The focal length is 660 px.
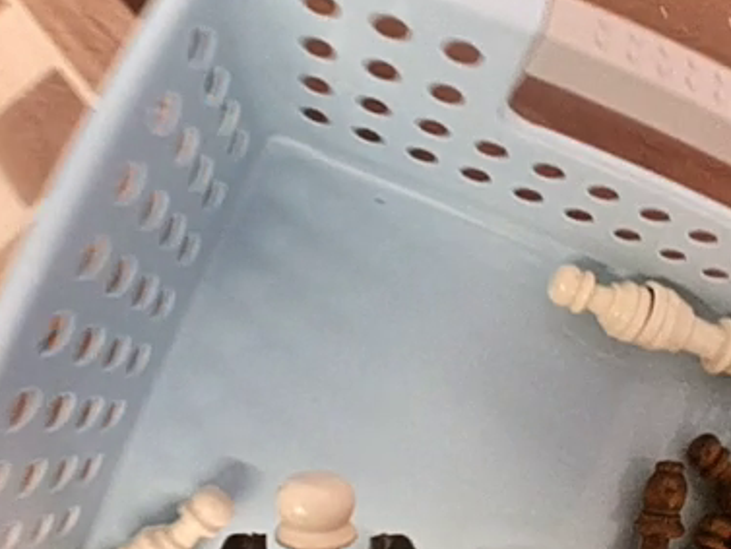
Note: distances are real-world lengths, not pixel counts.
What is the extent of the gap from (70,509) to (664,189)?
15.7 centimetres

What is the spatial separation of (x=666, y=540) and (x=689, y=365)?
0.05 m

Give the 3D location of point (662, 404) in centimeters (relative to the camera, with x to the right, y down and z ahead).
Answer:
(8.6, 3.9, 17.7)

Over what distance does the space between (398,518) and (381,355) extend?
4.4 cm

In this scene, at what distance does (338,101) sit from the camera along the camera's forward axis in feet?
0.50

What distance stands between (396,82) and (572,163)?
0.04 meters

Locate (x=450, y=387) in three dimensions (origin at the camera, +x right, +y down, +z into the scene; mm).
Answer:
(23, 30, 175)

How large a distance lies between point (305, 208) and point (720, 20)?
172 millimetres

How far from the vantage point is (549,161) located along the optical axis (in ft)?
0.48

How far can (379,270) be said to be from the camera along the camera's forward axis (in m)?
0.18

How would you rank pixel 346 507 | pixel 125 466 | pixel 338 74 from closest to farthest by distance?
pixel 346 507 → pixel 338 74 → pixel 125 466

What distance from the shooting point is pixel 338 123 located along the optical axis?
164 millimetres

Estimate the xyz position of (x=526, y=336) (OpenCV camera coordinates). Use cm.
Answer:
(4.4, 1.7, 17.8)

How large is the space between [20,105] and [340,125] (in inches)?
3.48

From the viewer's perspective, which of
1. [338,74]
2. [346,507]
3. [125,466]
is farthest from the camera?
[125,466]

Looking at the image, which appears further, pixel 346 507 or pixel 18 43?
pixel 18 43

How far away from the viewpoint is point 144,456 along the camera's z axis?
0.17m

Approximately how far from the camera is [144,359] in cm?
15.5

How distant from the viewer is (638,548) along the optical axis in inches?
6.52

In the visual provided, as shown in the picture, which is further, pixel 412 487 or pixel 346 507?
pixel 412 487

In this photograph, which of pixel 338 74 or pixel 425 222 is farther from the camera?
pixel 425 222

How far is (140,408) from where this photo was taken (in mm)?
165

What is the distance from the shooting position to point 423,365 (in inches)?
6.90
